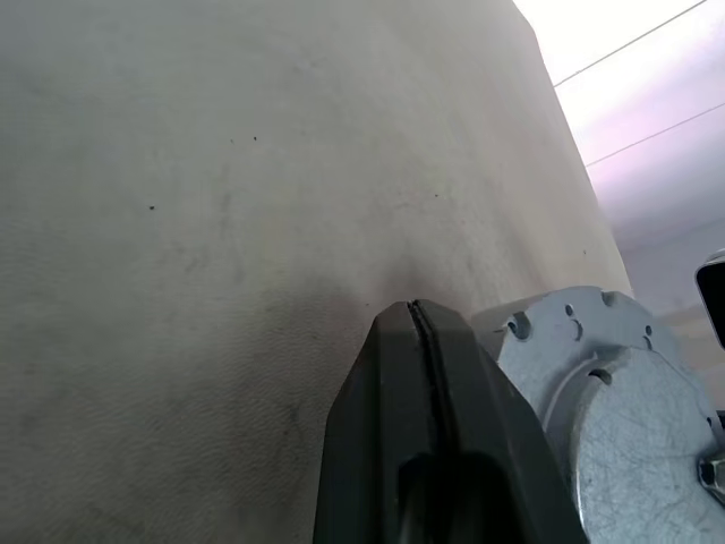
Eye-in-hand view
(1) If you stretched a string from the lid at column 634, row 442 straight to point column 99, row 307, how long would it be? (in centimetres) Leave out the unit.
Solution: 10.6
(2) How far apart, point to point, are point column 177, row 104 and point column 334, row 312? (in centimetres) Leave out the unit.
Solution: 6.2
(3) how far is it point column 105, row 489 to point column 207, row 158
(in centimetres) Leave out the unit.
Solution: 7.1
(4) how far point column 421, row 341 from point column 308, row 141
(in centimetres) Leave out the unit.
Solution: 8.3
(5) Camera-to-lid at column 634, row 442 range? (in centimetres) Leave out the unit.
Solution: 8.9
